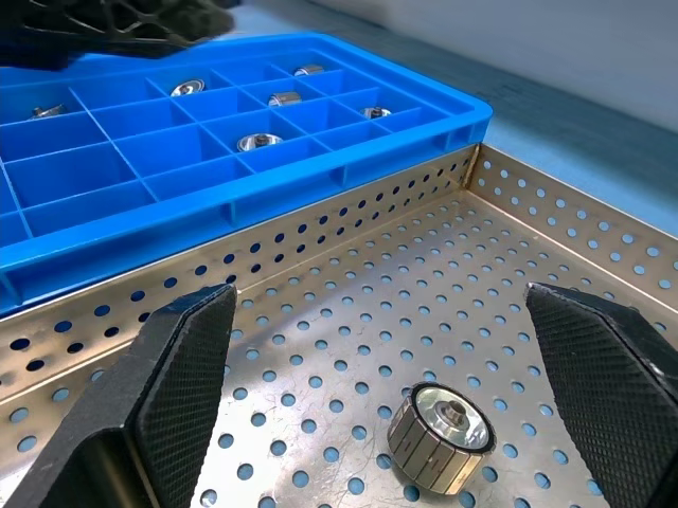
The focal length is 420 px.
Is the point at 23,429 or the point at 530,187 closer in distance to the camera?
the point at 23,429

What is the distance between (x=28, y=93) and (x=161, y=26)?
0.745 ft

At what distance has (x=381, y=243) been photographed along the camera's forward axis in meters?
0.268

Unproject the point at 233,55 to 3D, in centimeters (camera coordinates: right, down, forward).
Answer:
(-9.2, -18.2, 37.7)

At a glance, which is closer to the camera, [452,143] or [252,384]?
[252,384]

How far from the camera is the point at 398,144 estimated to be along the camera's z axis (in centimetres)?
25.3

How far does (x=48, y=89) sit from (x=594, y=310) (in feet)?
1.197

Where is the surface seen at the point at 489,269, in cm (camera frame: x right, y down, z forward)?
(9.7, 0.9, 25.9)

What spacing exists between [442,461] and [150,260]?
0.140 metres

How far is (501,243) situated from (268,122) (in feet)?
0.625

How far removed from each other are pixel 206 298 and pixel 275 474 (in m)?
0.104

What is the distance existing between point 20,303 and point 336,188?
6.13 inches

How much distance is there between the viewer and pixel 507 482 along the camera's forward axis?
16.2 cm

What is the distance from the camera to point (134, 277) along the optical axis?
17.5 cm

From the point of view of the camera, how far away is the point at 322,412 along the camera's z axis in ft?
0.584

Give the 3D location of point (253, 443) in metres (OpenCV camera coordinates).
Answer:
(-0.032, 0.075, 0.165)

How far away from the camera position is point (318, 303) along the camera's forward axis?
0.739 ft

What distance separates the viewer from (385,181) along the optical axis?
0.257 m

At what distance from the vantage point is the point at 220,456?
0.160 metres

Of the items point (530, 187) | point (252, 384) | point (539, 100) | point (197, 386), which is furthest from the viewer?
point (539, 100)

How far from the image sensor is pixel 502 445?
17.3cm

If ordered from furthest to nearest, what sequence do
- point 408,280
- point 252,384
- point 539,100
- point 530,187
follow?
point 539,100 > point 530,187 > point 408,280 > point 252,384

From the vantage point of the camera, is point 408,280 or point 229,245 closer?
point 229,245
